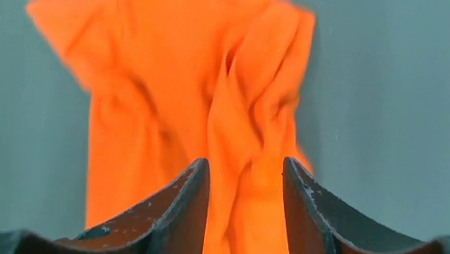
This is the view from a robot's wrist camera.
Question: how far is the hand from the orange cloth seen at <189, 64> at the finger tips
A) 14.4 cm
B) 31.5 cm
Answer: A

